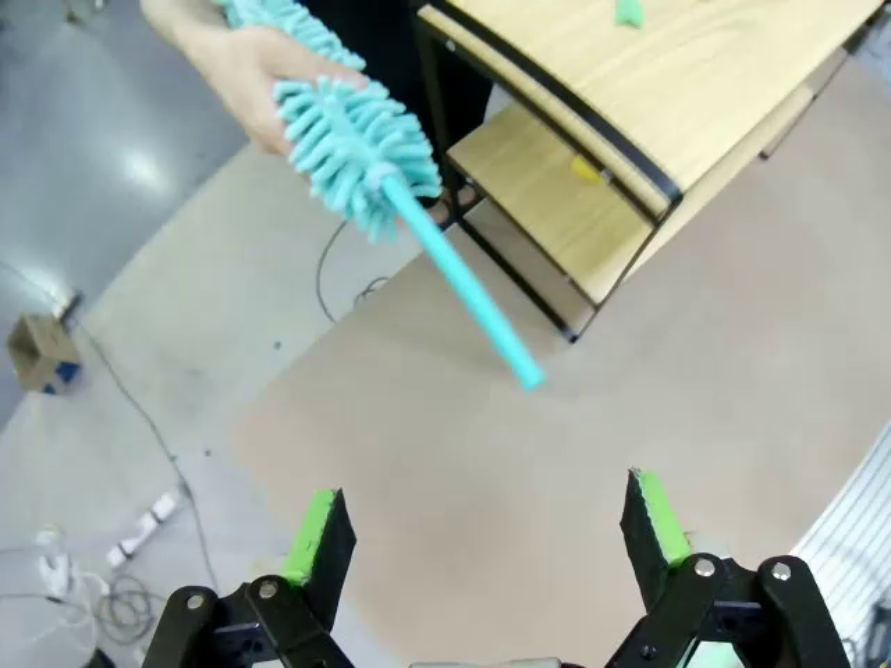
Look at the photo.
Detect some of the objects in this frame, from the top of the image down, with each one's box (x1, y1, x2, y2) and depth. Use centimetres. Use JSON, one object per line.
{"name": "wooden side table", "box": [418, 0, 878, 342], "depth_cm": 23.3}
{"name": "yellow object", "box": [571, 156, 601, 184], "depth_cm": 43.4}
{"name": "cardboard box", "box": [7, 315, 82, 394], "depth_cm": 141.6}
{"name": "white power strip", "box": [106, 490, 182, 569], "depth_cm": 143.9}

